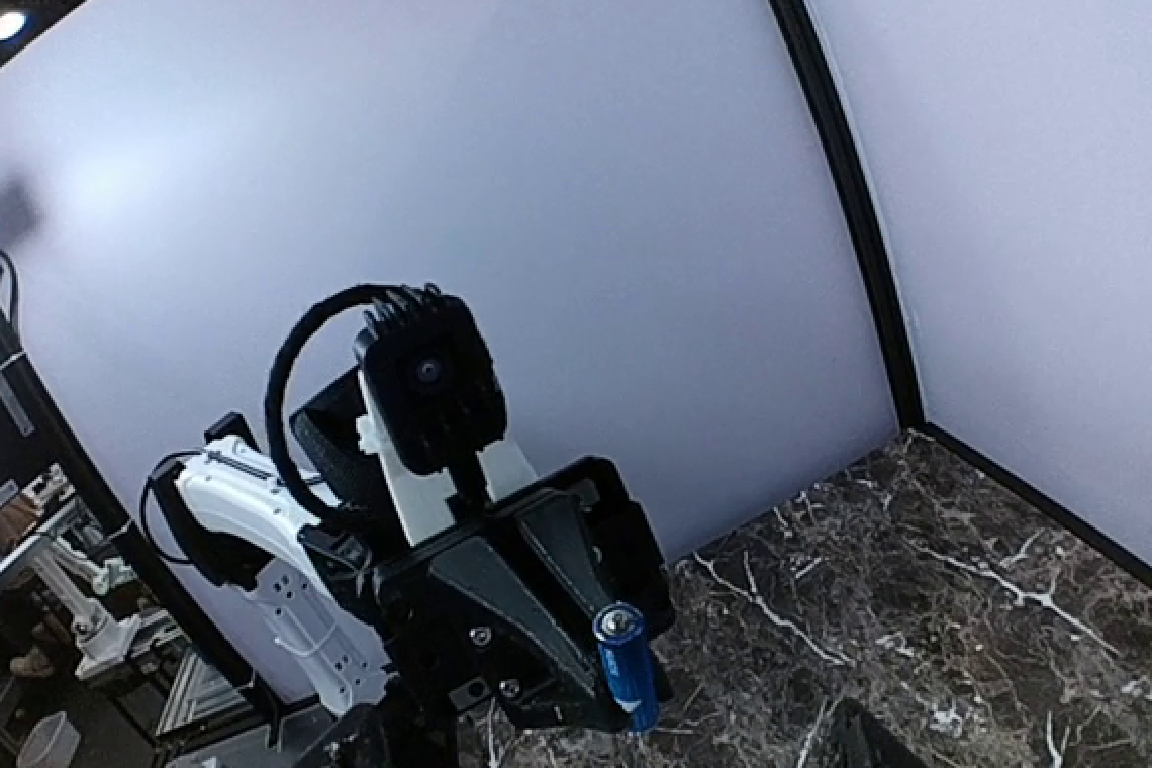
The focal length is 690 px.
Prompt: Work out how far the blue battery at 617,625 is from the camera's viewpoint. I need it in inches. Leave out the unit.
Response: 5.7

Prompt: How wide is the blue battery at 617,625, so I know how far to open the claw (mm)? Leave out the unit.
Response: 11

